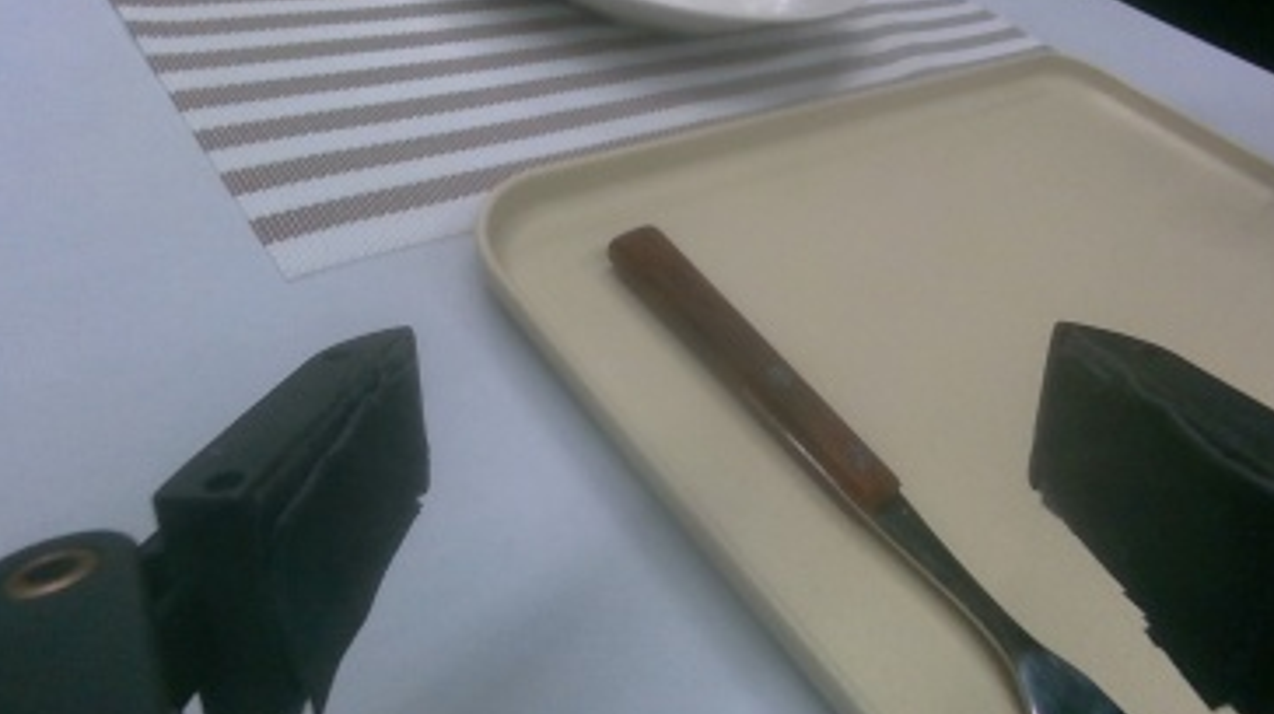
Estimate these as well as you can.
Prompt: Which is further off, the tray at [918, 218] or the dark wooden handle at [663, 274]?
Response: the tray

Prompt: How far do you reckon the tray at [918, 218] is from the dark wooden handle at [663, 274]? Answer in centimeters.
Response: 11.9 cm

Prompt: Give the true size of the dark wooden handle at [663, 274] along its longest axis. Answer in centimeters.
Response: 10.0 cm

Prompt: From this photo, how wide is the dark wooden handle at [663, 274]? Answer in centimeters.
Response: 1.5 cm

